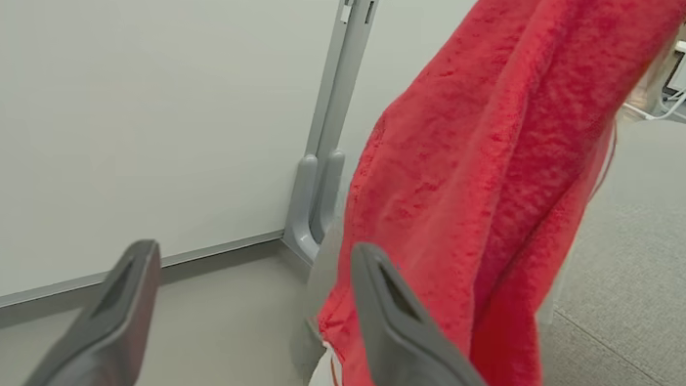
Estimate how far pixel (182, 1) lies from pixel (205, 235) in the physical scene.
approx. 0.373 m
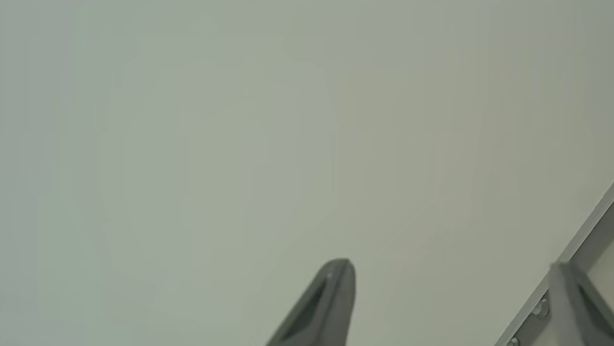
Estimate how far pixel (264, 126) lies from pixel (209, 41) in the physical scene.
approx. 0.117 m
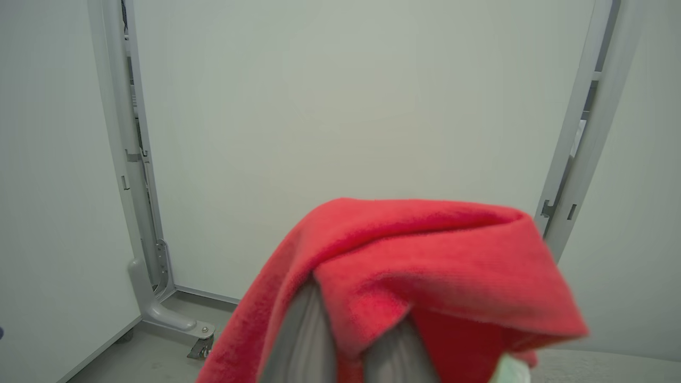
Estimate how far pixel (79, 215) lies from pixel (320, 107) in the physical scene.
approx. 0.548 m
